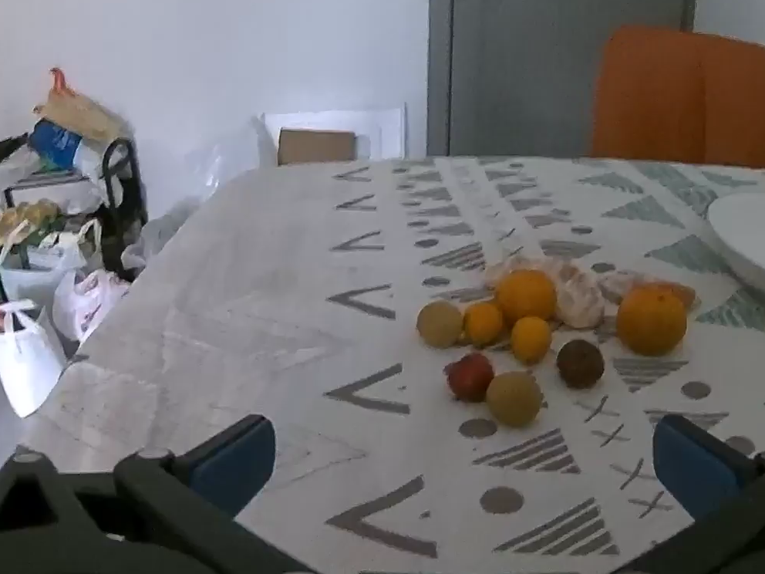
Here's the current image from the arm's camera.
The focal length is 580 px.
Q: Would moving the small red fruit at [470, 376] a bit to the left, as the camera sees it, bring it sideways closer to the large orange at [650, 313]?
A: No.
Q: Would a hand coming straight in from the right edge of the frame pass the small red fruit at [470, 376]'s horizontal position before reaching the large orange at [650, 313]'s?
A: No.
